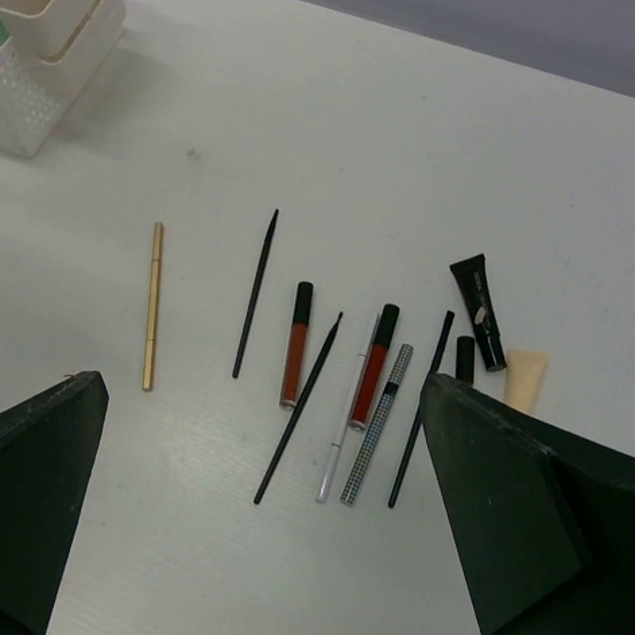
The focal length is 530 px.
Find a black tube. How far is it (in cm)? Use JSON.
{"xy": [469, 271], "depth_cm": 43.3}
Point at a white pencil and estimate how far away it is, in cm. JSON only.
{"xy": [367, 337], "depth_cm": 41.7}
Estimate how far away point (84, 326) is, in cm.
42.6
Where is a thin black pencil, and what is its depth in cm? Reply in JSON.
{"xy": [271, 229], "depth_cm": 46.4}
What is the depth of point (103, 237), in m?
0.464
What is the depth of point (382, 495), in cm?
36.7
